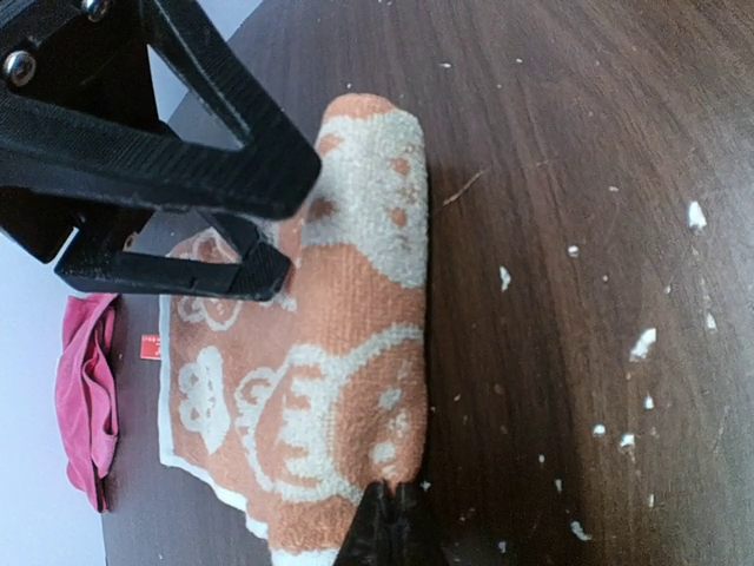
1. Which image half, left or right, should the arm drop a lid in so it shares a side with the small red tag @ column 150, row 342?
left
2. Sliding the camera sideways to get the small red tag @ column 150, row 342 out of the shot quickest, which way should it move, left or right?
right
